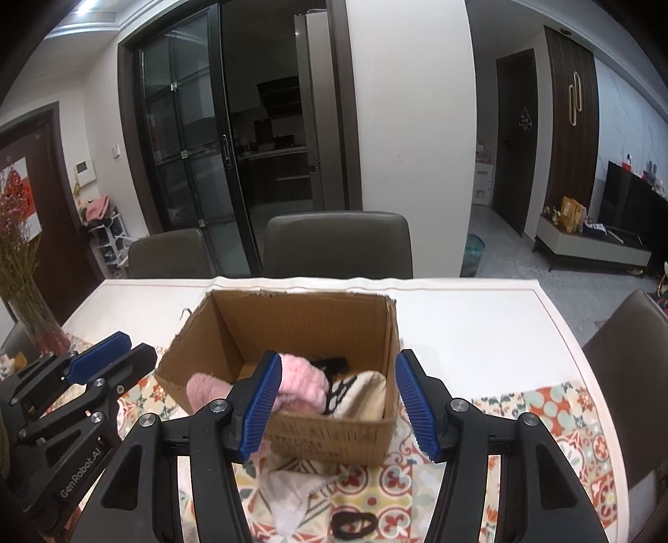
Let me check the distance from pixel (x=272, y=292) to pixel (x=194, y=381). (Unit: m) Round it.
0.14
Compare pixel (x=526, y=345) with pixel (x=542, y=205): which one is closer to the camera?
pixel (x=526, y=345)
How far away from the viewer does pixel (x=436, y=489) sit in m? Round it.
0.21
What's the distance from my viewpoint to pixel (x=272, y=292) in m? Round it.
0.30
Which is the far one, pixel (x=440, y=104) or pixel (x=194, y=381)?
pixel (x=440, y=104)
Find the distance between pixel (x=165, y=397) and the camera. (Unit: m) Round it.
0.33
